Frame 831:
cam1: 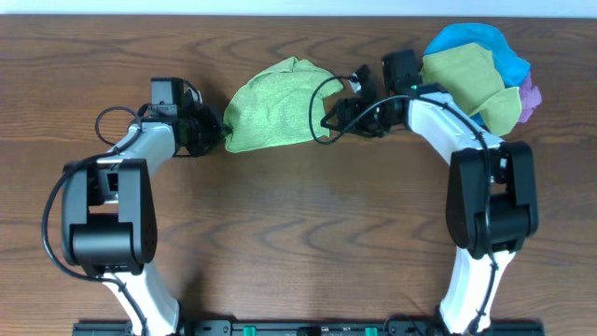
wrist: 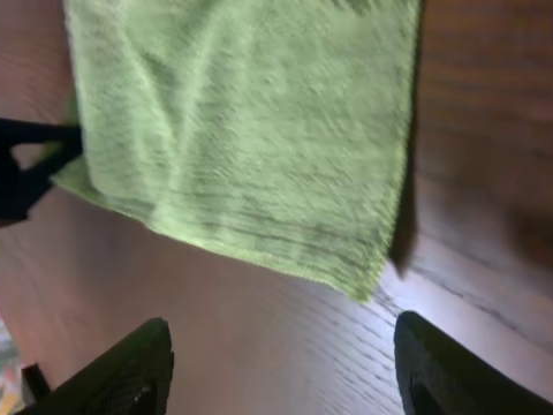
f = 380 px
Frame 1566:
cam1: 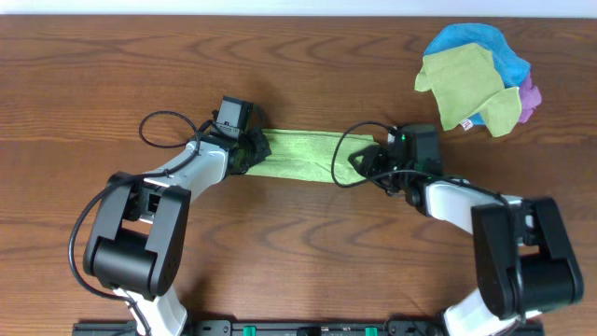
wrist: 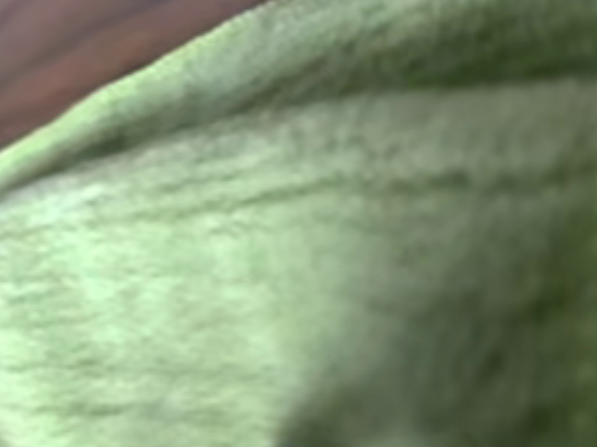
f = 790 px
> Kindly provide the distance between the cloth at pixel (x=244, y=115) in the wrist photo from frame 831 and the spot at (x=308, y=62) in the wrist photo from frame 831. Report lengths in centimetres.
4
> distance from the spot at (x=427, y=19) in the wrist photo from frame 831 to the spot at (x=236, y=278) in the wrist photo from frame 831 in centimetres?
14
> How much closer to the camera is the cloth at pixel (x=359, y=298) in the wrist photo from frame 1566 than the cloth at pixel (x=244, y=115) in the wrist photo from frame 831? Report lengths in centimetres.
8
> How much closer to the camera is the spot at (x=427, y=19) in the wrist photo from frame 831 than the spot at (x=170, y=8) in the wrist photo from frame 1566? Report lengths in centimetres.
4
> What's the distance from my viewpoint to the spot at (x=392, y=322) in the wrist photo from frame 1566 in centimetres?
9
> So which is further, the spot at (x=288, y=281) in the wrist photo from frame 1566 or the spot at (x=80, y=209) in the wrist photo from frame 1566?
spot at (x=80, y=209) in the wrist photo from frame 1566
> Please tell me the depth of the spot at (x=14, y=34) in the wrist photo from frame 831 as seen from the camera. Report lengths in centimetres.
43
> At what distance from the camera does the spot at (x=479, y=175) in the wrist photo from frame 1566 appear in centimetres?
8
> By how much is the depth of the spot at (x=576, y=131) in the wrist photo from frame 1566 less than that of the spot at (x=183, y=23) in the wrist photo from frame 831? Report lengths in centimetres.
11
